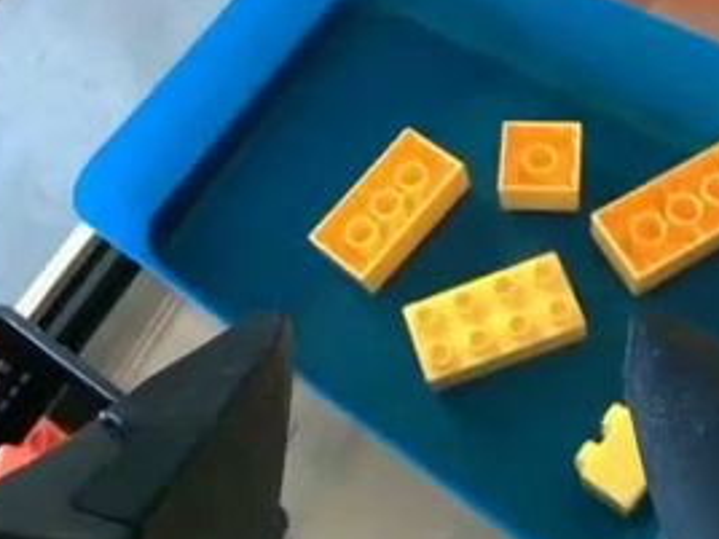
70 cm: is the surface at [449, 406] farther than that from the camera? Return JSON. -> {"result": false}
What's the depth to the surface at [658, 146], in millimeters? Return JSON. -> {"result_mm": 361}
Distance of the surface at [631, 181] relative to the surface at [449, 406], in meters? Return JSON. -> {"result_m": 0.121}
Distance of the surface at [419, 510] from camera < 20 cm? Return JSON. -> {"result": false}
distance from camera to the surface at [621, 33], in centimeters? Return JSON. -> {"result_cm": 33.3}
